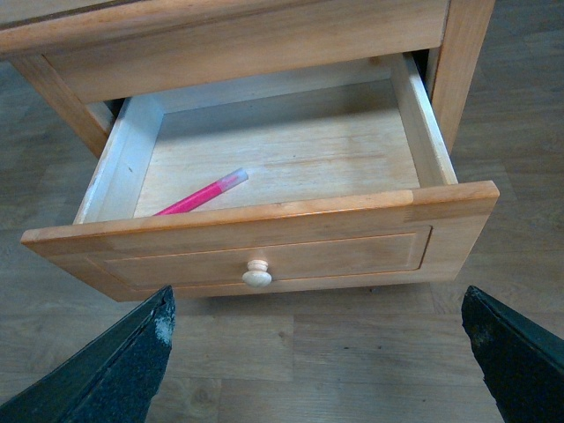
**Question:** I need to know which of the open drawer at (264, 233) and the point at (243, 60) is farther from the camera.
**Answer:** the point at (243, 60)

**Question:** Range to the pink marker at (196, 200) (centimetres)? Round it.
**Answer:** ~41 cm

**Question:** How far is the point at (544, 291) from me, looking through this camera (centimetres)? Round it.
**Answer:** ~57 cm

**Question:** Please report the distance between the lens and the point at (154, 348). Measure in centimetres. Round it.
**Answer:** ~9 cm

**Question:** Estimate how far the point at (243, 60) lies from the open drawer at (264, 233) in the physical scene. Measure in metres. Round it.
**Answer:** ~0.18 m

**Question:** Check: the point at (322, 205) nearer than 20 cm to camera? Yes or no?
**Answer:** no

